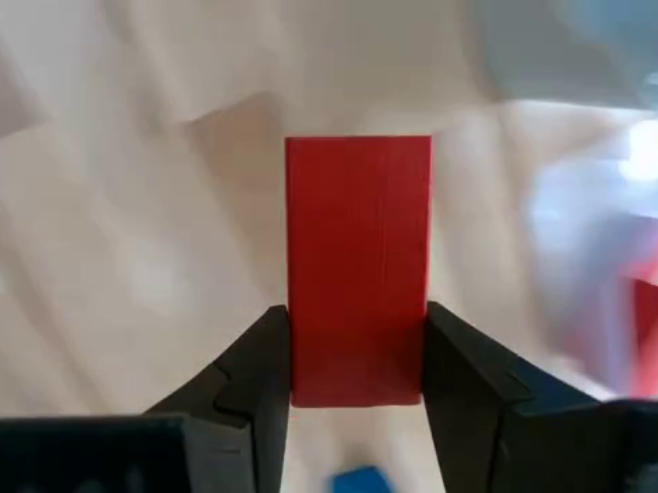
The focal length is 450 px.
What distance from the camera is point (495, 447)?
0.208ft

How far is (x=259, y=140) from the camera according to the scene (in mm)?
181

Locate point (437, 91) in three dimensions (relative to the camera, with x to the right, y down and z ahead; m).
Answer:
(0.049, -0.071, 0.204)

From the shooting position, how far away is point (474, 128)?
216 mm

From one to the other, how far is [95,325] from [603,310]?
285 mm

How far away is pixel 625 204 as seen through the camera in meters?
0.265

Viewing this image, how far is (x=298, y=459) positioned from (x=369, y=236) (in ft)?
0.589

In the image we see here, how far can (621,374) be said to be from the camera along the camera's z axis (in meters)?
0.240

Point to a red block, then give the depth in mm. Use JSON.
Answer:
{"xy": [358, 267], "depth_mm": 93}

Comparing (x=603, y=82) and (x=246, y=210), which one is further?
(x=603, y=82)

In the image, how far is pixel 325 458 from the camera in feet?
0.772

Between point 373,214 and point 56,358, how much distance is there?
15.4 cm

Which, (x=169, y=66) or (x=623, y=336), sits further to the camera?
(x=623, y=336)

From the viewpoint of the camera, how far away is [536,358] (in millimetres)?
273

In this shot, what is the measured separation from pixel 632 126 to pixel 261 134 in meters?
0.209

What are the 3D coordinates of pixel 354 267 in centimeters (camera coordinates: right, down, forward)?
(0.5, 0.4, 9.3)

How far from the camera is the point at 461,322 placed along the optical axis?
0.309 ft

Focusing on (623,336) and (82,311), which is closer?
(82,311)
